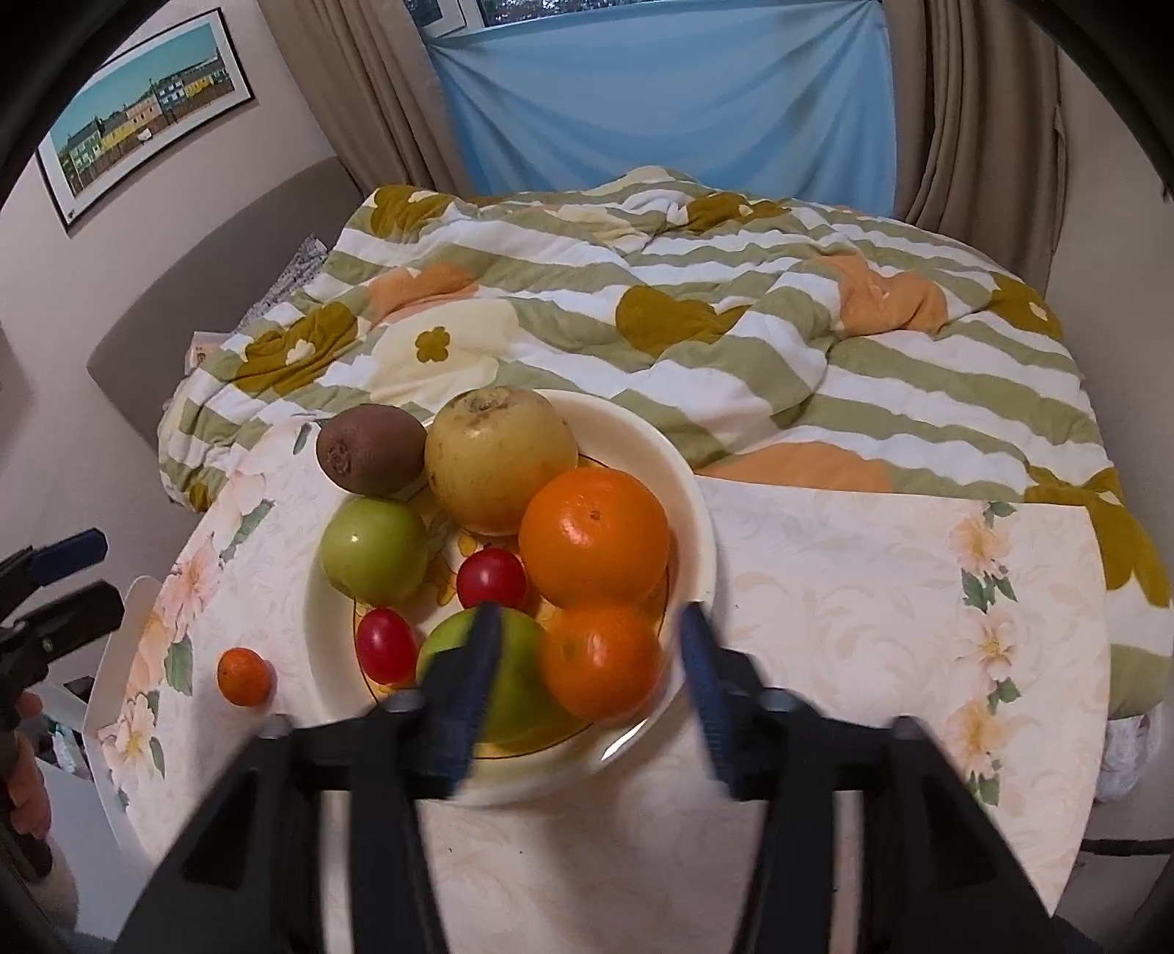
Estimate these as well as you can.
<question>So if the small orange @ (602, 660) were to go to where the plate @ (696, 514) is, what's that move in the camera's left/right, up/down and forward/back? In millimetres, please.</question>
<answer>right by 38 millimeters / up by 44 millimeters / forward by 38 millimeters</answer>
<question>Is the small orange @ (602, 660) too wide to be grasped by fingers that can open only to 20 millimeters? Answer yes or no.</question>
<answer>yes</answer>
